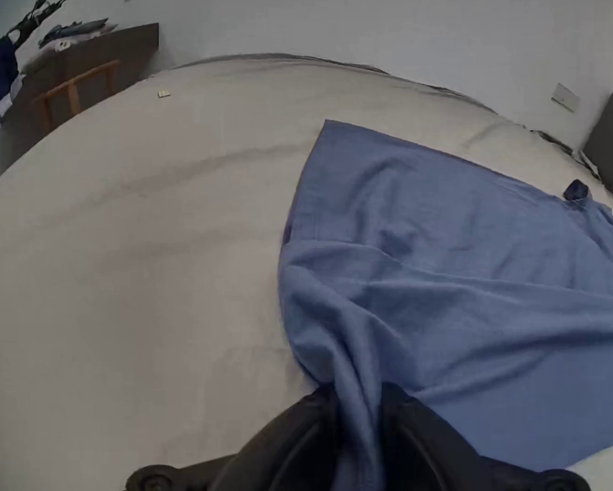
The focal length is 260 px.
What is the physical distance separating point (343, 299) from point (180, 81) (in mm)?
776

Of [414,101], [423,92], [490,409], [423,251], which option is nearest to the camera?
[490,409]

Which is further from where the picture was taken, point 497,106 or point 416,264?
point 497,106

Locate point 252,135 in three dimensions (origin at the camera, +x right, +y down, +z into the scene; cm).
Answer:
(-7.1, -13.6, 30.8)

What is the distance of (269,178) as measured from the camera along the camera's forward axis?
238mm

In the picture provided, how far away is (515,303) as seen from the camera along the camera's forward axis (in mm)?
143

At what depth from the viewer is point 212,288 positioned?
0.498 ft

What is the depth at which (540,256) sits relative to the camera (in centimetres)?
18.7

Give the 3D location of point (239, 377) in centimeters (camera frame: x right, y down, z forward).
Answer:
(-3.5, 6.3, 11.6)

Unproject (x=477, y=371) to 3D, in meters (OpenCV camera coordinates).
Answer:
(0.096, 0.072, 0.114)

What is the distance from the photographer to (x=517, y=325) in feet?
0.426

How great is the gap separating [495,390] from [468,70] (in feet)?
4.107

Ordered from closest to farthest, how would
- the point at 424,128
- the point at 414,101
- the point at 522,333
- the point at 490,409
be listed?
the point at 490,409 → the point at 522,333 → the point at 424,128 → the point at 414,101

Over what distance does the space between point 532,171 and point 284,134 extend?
1.560 ft

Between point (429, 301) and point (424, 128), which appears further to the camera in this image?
point (424, 128)

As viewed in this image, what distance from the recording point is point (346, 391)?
0.094m

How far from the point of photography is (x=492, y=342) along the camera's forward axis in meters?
0.123

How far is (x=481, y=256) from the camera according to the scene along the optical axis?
18.1 centimetres

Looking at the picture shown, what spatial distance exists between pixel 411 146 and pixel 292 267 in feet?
0.860

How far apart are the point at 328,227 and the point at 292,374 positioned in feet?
0.358

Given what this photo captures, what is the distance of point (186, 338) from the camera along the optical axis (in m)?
0.129

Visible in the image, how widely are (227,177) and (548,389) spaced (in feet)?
1.023

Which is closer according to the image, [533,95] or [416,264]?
[416,264]
